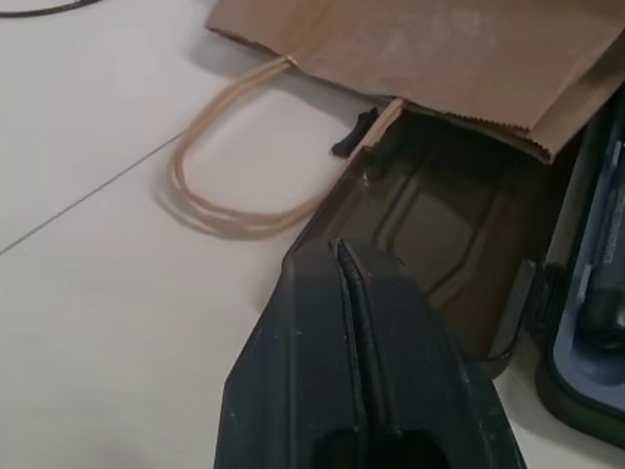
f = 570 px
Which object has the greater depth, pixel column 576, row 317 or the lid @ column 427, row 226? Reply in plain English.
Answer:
Of pixel column 576, row 317 and the lid @ column 427, row 226, the one sitting further away is the lid @ column 427, row 226.
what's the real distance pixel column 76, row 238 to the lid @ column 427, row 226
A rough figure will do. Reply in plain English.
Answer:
The segment joining pixel column 76, row 238 and the lid @ column 427, row 226 has a length of 14 centimetres.
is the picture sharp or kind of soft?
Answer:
kind of soft and a bit blurry
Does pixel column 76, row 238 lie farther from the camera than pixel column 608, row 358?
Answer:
Yes.
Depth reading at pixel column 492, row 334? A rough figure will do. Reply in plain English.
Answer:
From the lens, pixel column 492, row 334 is about 19 centimetres away.
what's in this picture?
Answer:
a dark gripper points over a white tabletop towards a brown paper bag with a looped handle, which partly covers an open plastic case.
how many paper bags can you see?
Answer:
there's one paper bag.
